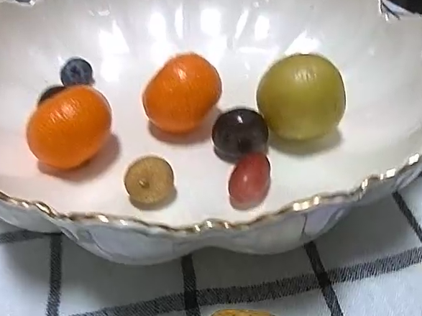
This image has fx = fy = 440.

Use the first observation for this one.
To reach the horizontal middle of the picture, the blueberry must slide right.
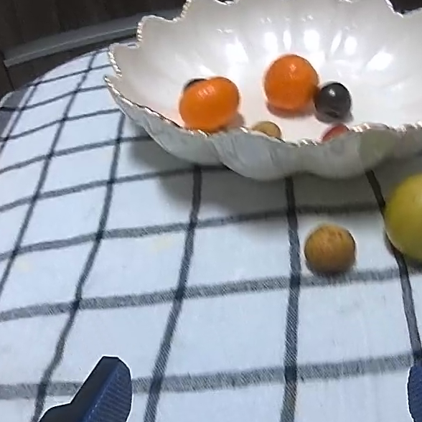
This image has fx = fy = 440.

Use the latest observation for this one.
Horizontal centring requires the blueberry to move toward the left.
